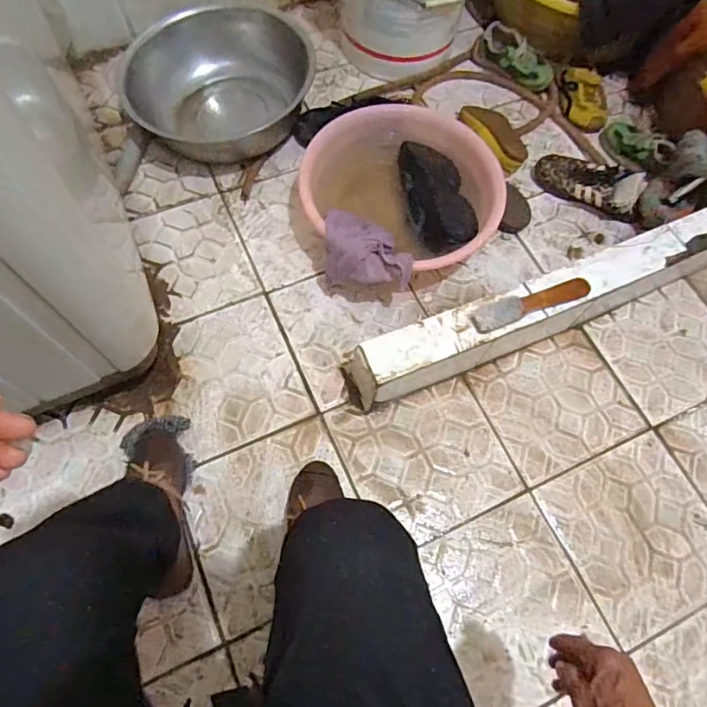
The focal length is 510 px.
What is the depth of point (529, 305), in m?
0.784
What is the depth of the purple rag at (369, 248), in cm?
88.5
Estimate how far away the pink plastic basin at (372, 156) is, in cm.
95.6
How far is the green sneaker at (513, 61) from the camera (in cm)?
114.8
